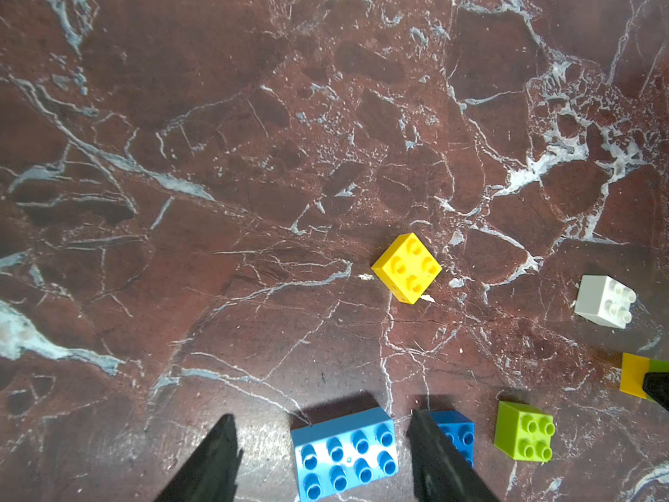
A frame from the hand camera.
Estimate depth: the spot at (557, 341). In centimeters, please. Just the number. 25.9
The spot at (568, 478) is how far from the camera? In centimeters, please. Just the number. 25.6
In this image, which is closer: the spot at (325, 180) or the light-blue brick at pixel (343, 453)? light-blue brick at pixel (343, 453)
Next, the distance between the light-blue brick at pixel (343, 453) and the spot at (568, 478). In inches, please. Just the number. 8.4
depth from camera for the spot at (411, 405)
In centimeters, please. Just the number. 21.7
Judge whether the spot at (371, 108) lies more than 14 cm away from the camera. yes
